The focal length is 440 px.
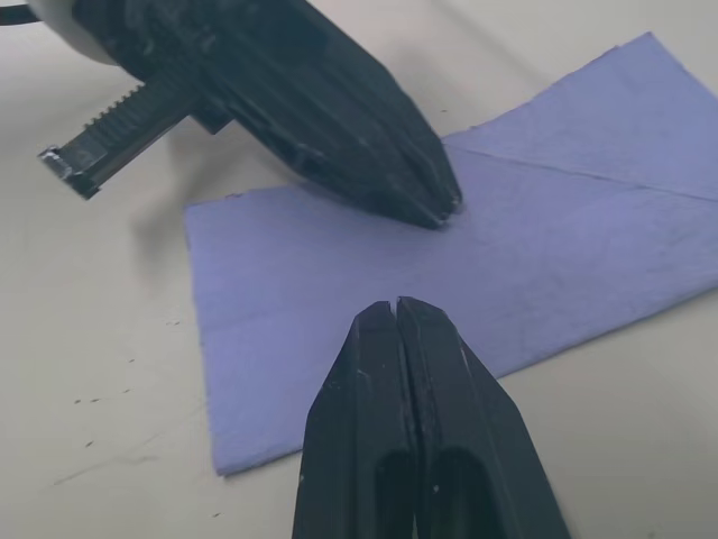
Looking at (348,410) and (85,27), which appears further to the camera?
(85,27)

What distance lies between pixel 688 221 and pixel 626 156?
0.02 metres

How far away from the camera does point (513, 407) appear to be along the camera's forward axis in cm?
6.5

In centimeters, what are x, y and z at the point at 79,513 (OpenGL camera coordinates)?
(-5.9, -5.2, -9.1)

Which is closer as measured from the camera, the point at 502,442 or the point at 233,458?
the point at 502,442

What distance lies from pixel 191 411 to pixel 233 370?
0.042 ft

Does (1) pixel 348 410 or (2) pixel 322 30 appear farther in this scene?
(2) pixel 322 30

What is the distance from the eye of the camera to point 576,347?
0.319ft

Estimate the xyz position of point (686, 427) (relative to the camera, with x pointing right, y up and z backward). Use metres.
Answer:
(0.066, -0.033, -0.088)

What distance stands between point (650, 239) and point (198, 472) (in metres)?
0.12

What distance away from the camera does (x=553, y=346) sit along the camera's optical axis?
9.7cm

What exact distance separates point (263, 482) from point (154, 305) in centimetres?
5.5

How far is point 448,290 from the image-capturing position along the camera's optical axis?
0.348 feet

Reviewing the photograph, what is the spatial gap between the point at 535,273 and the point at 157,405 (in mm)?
94

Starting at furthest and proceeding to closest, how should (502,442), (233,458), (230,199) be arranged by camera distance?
(230,199), (233,458), (502,442)

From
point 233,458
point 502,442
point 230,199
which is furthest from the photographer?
point 230,199

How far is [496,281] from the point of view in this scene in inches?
4.17

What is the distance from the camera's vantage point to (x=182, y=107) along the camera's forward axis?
0.11 m

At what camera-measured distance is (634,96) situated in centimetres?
12.9

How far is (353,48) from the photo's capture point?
0.341ft

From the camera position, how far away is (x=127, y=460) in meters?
0.10

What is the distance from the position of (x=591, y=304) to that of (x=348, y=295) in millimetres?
56

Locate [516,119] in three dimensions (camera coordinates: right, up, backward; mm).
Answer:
(47, 44, -131)
